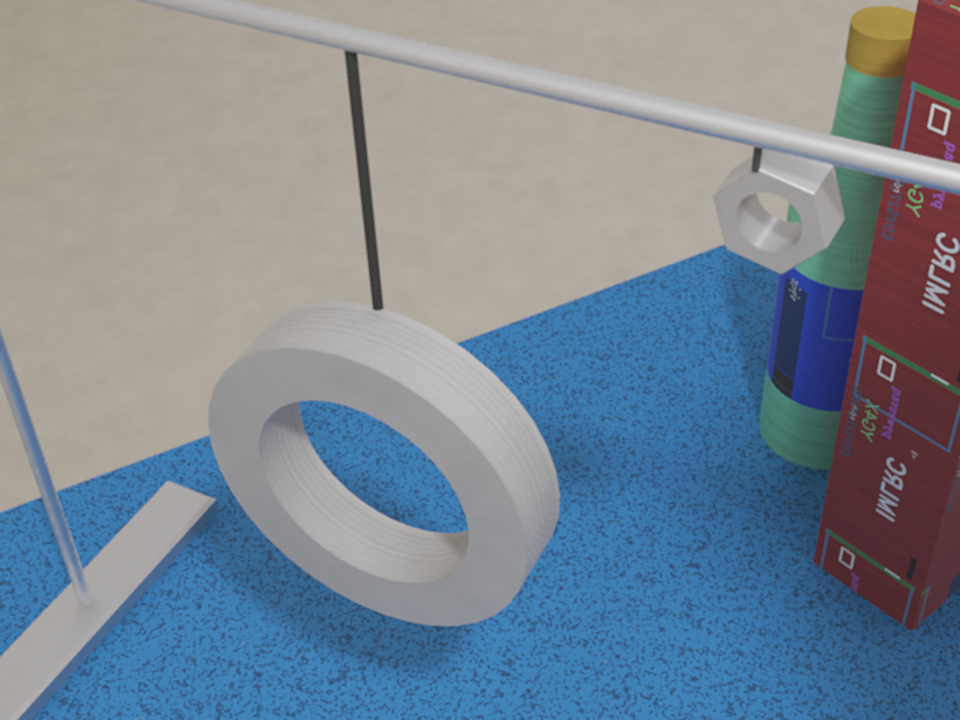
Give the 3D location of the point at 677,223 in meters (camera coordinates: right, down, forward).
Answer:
(0.335, -0.232, 2.339)

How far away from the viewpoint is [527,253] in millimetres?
2290

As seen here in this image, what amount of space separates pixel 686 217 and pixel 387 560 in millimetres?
1953

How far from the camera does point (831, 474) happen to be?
609 millimetres

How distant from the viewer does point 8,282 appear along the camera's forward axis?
89.77 inches

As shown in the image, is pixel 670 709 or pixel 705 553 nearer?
pixel 670 709

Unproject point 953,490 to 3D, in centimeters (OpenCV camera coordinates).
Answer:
(19.3, 5.3, 56.0)

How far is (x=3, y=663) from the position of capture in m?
0.607

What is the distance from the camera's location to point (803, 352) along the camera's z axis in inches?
25.76

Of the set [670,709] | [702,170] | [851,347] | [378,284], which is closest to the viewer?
[378,284]

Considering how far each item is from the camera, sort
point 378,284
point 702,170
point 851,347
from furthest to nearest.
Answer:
point 702,170 > point 851,347 > point 378,284

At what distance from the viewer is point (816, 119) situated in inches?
101.38

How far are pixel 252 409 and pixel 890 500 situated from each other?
0.295m

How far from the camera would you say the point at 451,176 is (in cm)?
247.3

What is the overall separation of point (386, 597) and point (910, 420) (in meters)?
0.232

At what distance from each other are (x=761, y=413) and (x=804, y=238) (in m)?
0.400

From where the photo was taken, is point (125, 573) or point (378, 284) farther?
point (125, 573)

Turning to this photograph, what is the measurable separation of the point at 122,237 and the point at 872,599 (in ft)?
6.355

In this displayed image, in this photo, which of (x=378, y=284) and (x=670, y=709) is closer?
(x=378, y=284)

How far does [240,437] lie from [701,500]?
0.306 meters

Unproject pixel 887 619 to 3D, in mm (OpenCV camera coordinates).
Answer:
(184, 117, 623)

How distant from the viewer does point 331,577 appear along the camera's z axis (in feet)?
1.543

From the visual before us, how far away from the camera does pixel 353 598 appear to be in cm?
47.2
